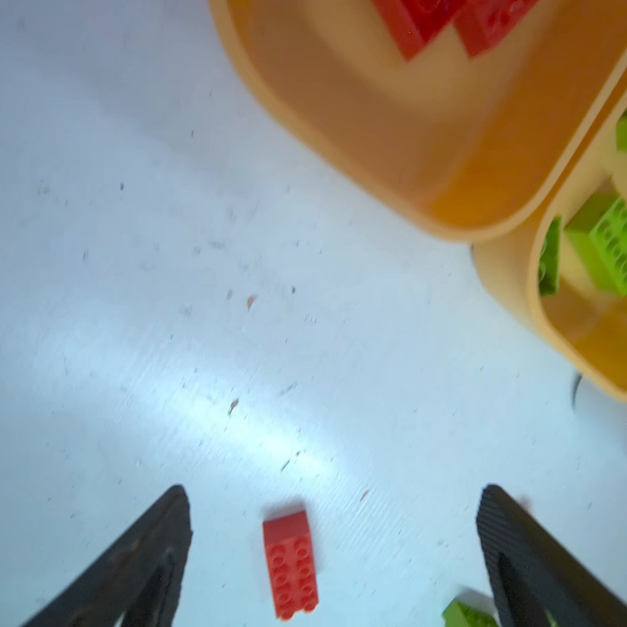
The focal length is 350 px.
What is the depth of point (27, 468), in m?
0.20
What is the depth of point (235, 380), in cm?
21.5
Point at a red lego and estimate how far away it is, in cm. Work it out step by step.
Pixel: (287, 532)
Opposite edges: (268, 569), (314, 563)
Span in pixels = √((314 - 268)² + (569 - 563)²) = 46 px
Real span ≈ 3.1 cm
Distance from the camera = focal length × real span / span in pixels = 350 × 3.1 / 46 = 23.6 cm
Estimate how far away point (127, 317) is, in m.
0.19
